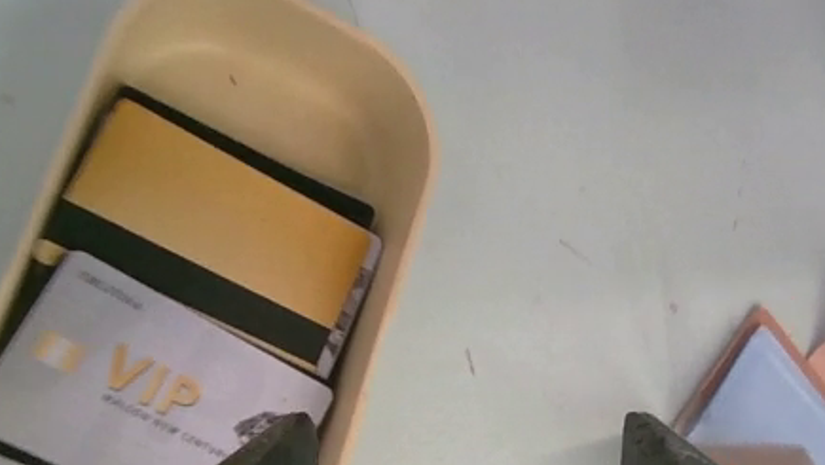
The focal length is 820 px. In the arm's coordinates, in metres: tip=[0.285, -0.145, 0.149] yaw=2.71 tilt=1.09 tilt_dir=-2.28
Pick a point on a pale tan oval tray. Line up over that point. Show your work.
Pale tan oval tray: pixel (408, 122)
Where the gripper would land: (274, 440)
Offset right in the image: about 0.031 m
Offset up in the image: about 0.103 m
Image right, in the arm's axes = (cos(yaw), sin(yaw)) = (cos(2.71), sin(2.71)) = (-0.908, 0.418)
Image up, in the arm's axes = (-sin(yaw), cos(yaw)) = (-0.418, -0.908)
Move = offset right * image right + offset up * image up = 0.031 * (-0.908, 0.418) + 0.103 * (-0.418, -0.908) = (-0.071, -0.081) m
New position = tip + move = (0.285, -0.145) + (-0.071, -0.081) = (0.214, -0.226) m
Distance to move = sqrt((-0.071)^2 + (-0.081)^2) = 0.108 m
Already lined up (within 0.02 m)? 0.108 >= 0.02, so no
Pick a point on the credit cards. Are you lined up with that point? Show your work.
Credit cards: pixel (143, 388)
Where the gripper would land: (274, 440)
Offset right in the image: about -0.044 m
Offset up in the image: about 0.015 m
Image right, in the arm's axes = (cos(yaw), sin(yaw)) = (cos(2.71), sin(2.71)) = (-0.908, 0.418)
Image up, in the arm's axes = (-sin(yaw), cos(yaw)) = (-0.418, -0.908)
Move = offset right * image right + offset up * image up = -0.044 * (-0.908, 0.418) + 0.015 * (-0.418, -0.908) = (0.034, -0.032) m
New position = tip + move = (0.285, -0.145) + (0.034, -0.032) = (0.319, -0.177) m
Distance to move = sqrt(0.034^2 + (-0.032)^2) = 0.047 m
Lined up (within 0.02 m)? 0.047 >= 0.02, so no
